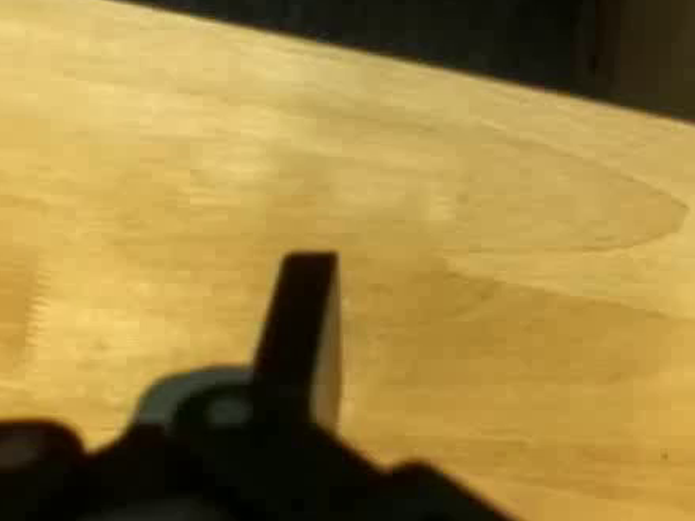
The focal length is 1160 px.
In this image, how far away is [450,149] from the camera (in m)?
0.42

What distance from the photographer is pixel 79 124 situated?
42.1cm

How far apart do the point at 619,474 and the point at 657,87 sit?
507 millimetres

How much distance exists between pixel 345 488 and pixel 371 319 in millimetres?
335

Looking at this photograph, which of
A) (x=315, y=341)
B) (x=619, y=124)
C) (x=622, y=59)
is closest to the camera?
(x=315, y=341)

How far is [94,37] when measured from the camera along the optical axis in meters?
0.41

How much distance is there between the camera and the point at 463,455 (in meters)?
0.44

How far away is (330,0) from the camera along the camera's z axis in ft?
3.94

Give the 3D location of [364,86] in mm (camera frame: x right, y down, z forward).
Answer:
(7, -63, 414)

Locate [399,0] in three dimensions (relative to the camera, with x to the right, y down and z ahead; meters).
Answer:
(0.055, -0.271, 1.198)

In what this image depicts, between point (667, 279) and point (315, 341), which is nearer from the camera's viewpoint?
point (315, 341)

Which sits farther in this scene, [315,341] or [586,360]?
[586,360]

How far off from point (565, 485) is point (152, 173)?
193 mm

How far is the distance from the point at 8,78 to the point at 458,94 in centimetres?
15.8

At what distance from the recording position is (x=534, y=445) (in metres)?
0.44

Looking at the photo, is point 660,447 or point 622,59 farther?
point 622,59

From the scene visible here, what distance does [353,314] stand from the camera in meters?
0.43

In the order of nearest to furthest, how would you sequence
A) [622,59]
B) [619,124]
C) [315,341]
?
[315,341]
[619,124]
[622,59]

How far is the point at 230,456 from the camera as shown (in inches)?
4.29

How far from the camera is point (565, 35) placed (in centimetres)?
120.1

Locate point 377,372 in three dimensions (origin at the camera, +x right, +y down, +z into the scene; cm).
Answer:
(1.2, 4.2, 43.6)

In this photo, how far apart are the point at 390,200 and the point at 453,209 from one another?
2.3 cm
